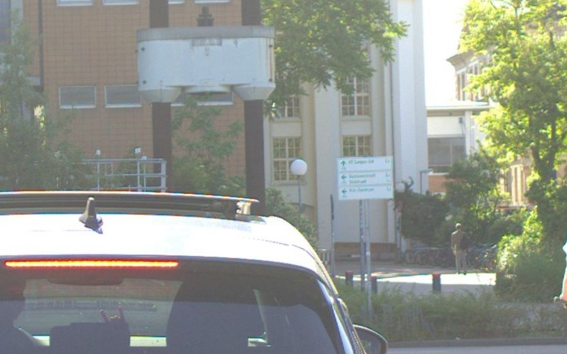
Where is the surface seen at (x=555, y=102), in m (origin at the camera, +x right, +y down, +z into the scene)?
(9.29, -2.53, 77.35)

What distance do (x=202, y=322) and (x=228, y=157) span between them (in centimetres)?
6188

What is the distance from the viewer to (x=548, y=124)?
262 ft

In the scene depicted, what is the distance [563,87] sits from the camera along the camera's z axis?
76462 mm

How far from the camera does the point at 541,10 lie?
79.8m

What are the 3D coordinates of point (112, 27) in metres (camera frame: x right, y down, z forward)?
(-6.07, -5.30, 79.52)

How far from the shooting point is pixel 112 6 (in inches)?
3131

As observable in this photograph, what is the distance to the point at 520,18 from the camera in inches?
3108

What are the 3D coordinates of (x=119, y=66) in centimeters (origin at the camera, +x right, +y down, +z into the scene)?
(-582, -389, 7949)

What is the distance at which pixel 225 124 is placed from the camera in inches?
2645

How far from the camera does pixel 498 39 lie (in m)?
79.5

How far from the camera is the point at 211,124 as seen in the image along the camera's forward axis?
224 feet

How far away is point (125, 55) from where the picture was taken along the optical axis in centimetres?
7949

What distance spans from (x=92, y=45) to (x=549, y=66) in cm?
1603
